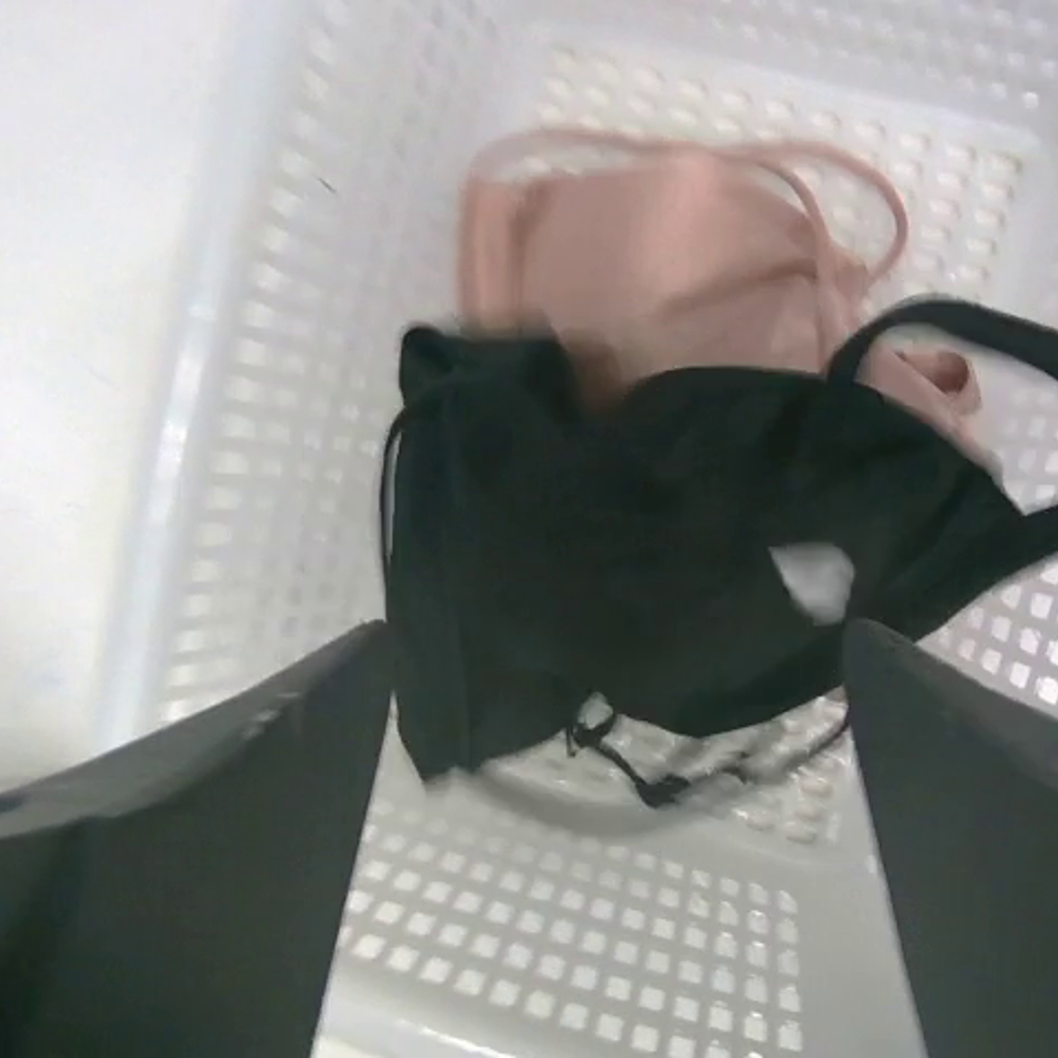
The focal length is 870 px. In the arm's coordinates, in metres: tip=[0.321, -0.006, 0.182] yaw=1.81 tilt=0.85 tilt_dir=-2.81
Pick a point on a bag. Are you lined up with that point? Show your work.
Bag: at (574, 552)
Going straight down, the gripper lands at: (657, 587)
Gap right in the picture ≈ -0.022 m
Gap up in the picture ≈ 0.010 m
Picture right, in the arm's axes = (cos(yaw), sin(yaw)) = (cos(1.81), sin(1.81)) = (-0.237, 0.972)
Picture up, in the arm's axes = (-sin(yaw), cos(yaw)) = (-0.972, -0.237)
Move = gap right × picture right + gap up × picture up = -0.022 × (-0.237, 0.972) + 0.010 × (-0.972, -0.237) = (-0.005, -0.024) m
Goal = tip + move = (0.321, -0.006) + (-0.005, -0.024) = (0.316, -0.030) m
Distance to move = √((-0.005)² + (-0.024)²) = 0.025 m
Lined up (within 0.02 m)? 0.025 ≥ 0.02, so no
